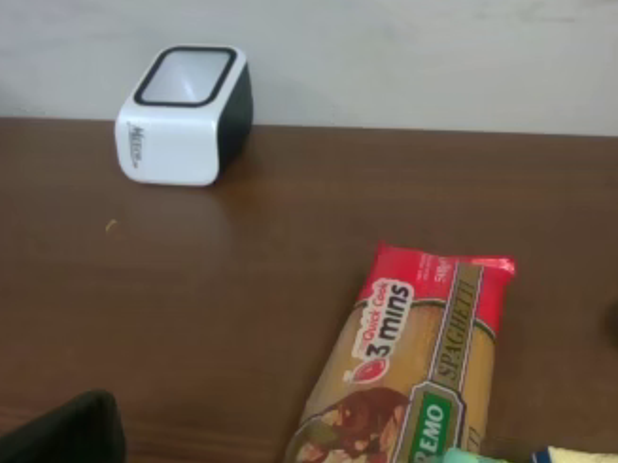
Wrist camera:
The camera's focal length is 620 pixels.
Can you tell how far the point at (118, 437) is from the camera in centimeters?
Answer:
Roughly 10.5 cm
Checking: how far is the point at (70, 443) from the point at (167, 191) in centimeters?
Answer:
Roughly 46.7 cm
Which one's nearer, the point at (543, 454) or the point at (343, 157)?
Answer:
The point at (543, 454)
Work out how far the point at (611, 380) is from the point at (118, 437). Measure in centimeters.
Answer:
Roughly 28.8 cm
